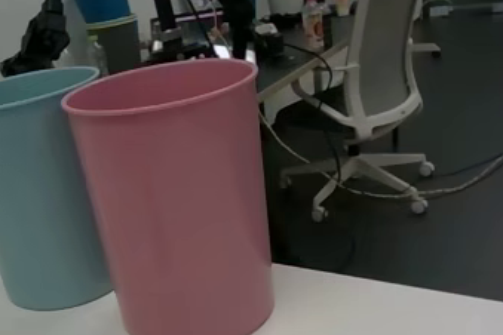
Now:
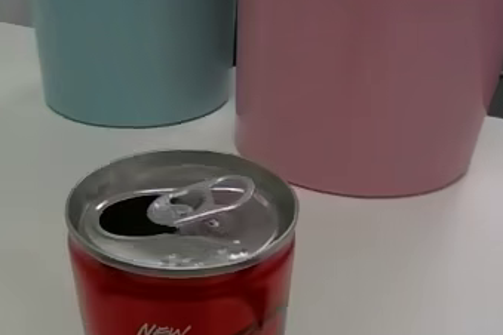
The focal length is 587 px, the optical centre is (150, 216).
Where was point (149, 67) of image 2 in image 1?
[59, 271]
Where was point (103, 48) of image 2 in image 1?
[28, 263]
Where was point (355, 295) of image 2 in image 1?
out of view
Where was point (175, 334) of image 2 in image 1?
out of view
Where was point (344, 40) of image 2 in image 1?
[146, 267]
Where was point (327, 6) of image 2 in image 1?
[131, 249]
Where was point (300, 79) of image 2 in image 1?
[132, 286]
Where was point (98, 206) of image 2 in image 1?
out of view
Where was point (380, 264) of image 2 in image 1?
out of view
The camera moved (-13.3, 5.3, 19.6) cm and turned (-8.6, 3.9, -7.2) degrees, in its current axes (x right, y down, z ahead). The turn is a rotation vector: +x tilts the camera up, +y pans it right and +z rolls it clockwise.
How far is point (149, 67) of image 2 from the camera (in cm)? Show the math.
In image 1: (59, 271)
Lens distortion: small
With the camera's turn undone = (59, 271) rotated by (8.6, -3.9, 7.2) degrees = (17, 169)
Shift in x = 17 - 149 = -132 px
Pixels from centre = 17 - 150 = -133 px
Depth = (focal length * move right - pixels from centre * move ahead) / shift = (587 * (-13.3) - (-133) * 19.6) / (-132) = (-7807.1 - (-2606.8)) / (-132) = -5200.3 / (-132) = 39.4 cm
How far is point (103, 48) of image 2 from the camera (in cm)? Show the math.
In image 1: (28, 263)
Lens distortion: small
With the camera's turn undone = (28, 263) rotated by (8.6, -3.9, 7.2) degrees = (-14, 156)
Shift in x = -14 - 103 = -117 px
Pixels from centre = -14 - 150 = -164 px
Depth = (focal length * move right - pixels from centre * move ahead) / shift = (587 * (-13.3) - (-164) * 19.6) / (-117) = (-7807.1 - (-3214.4)) / (-117) = -4592.7 / (-117) = 39.3 cm
